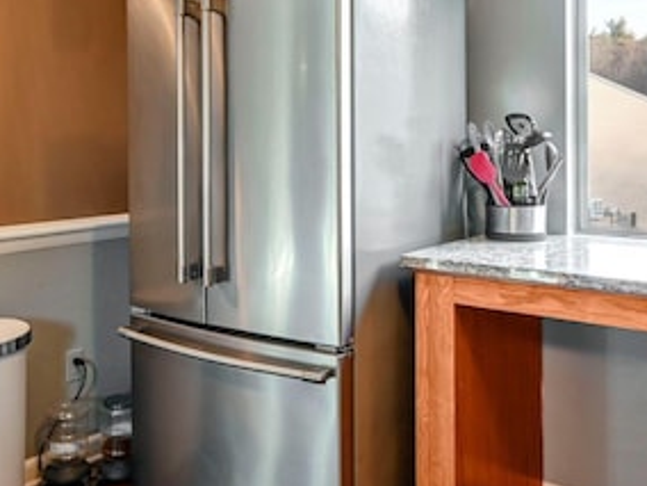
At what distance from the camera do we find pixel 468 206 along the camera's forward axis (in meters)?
2.62

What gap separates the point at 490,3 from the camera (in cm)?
259

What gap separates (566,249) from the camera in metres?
2.27

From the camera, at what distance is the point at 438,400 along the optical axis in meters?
2.15

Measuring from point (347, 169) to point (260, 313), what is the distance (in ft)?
1.64

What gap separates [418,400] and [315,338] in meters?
0.37

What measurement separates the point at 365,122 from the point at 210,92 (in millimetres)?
472

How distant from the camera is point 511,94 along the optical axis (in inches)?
102

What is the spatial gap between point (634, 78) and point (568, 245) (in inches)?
24.6

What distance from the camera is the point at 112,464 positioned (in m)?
2.74

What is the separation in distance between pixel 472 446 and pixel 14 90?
2.96 m

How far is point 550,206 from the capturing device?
2.57 metres

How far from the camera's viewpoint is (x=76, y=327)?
113 inches

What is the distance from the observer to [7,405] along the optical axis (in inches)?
90.6

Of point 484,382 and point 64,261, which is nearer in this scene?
point 484,382

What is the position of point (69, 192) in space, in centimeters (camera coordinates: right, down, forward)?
(-147, -30, 418)

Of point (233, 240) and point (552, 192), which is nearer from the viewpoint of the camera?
point (233, 240)

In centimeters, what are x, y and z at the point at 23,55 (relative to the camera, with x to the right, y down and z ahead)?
(-163, -102, 382)

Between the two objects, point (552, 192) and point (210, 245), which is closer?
point (210, 245)

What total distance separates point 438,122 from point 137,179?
3.27 feet

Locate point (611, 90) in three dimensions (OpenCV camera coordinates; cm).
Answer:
(98, -53, 251)
